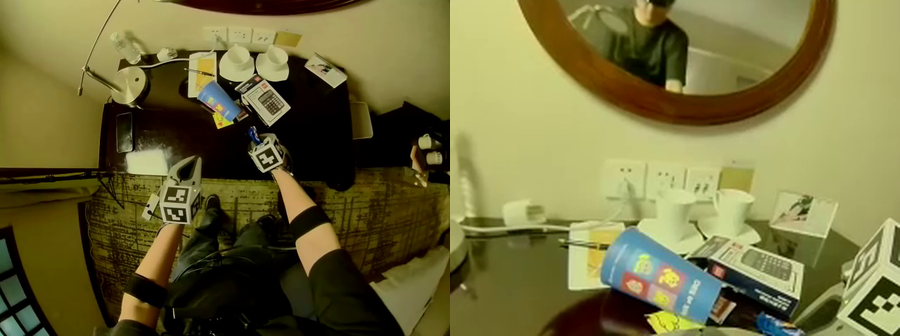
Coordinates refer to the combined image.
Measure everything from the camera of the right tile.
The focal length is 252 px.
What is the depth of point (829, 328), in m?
0.232
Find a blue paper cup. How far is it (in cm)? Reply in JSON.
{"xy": [658, 275], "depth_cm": 31.3}
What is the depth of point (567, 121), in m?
0.475
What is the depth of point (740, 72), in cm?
56.1
